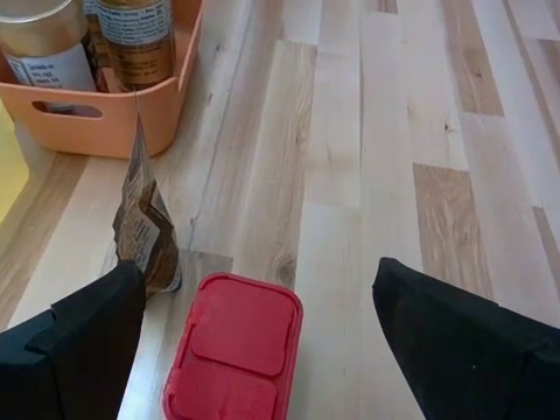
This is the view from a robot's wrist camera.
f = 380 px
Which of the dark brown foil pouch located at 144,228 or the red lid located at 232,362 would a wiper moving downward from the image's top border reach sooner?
The dark brown foil pouch
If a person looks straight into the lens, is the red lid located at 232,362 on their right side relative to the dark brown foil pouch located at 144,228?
No
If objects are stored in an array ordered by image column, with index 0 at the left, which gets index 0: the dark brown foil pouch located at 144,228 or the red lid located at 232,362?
The dark brown foil pouch
